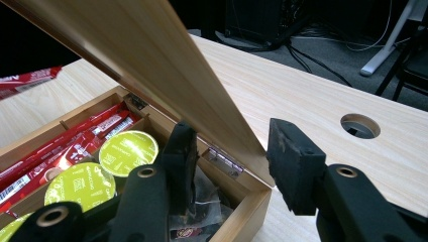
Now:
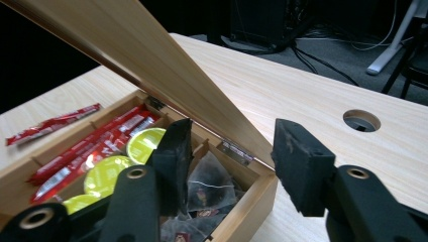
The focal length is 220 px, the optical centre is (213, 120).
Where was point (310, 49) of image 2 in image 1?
[305, 48]
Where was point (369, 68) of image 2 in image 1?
[363, 69]
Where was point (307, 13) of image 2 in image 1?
[303, 11]
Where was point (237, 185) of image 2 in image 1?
[225, 198]
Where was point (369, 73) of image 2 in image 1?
[363, 74]
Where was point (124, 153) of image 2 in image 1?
[96, 160]
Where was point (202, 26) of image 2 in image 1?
[196, 21]
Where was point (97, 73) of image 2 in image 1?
[79, 65]
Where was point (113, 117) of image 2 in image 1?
[89, 116]
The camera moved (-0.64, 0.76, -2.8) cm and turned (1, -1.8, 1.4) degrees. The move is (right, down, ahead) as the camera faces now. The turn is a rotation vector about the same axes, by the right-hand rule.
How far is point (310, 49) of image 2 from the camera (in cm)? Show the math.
Same point in image 1: (305, 48)
Lens distortion: small
Without the rotation = (305, 48) rotated by (-1, 1.8, -1.4) degrees = (311, 49)
Parallax in x = 311 − 310 = 1 px, too small to triangulate
Estimated depth ≈ 174.8 cm
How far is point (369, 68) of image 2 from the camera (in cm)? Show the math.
Same point in image 1: (363, 69)
Lens distortion: small
Without the rotation = (363, 69) rotated by (-1, 1.8, -1.4) degrees = (371, 68)
Parallax in x = 371 − 369 = 2 px, too small to triangulate
Estimated depth ≈ 143.8 cm
